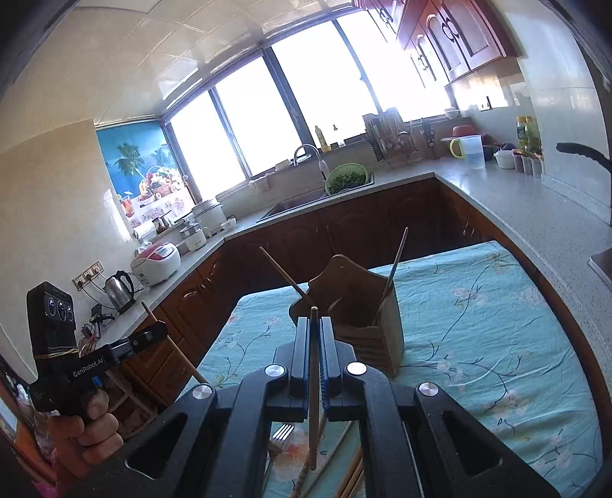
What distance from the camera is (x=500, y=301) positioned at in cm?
31.5

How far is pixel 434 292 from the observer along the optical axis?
0.418 meters

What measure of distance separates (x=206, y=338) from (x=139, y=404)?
23.98 inches

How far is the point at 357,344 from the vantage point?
299 millimetres

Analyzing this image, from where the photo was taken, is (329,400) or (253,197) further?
(253,197)

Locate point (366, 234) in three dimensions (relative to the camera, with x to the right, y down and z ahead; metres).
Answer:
(0.323, -0.164, 1.345)

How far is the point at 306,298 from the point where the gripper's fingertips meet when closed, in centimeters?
22.5

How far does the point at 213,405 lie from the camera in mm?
61

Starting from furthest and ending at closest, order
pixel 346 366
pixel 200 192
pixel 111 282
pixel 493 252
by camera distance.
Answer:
1. pixel 200 192
2. pixel 111 282
3. pixel 493 252
4. pixel 346 366

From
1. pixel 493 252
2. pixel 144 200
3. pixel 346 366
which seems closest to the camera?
pixel 346 366

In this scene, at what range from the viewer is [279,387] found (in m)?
0.075

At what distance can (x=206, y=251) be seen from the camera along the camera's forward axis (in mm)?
1443

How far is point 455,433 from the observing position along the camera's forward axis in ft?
0.157

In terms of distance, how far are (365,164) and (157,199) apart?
182.7cm

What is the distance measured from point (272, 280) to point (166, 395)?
106.5 cm

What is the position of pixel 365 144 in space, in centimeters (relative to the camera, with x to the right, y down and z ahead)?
(42.6, -90.9, 163.3)

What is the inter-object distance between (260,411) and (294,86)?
7.341 feet

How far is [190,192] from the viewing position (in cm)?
219.0

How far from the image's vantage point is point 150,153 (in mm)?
1687

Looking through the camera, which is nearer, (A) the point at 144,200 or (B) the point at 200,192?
(A) the point at 144,200

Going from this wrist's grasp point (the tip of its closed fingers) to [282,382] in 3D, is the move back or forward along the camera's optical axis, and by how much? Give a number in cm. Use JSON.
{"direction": "back", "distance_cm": 5.4}

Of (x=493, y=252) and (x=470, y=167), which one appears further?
(x=470, y=167)

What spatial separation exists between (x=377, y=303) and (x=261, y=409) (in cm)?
26.4

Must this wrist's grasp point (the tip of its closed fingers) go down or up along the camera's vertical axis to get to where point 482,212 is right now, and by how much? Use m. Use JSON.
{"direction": "up", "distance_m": 0.183}

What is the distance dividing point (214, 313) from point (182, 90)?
2155mm

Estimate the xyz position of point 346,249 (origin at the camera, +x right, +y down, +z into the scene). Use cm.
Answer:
(21.7, -8.1, 143.1)

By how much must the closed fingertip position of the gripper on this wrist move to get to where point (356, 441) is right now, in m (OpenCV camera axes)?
(0.059, 0.196, 0.109)
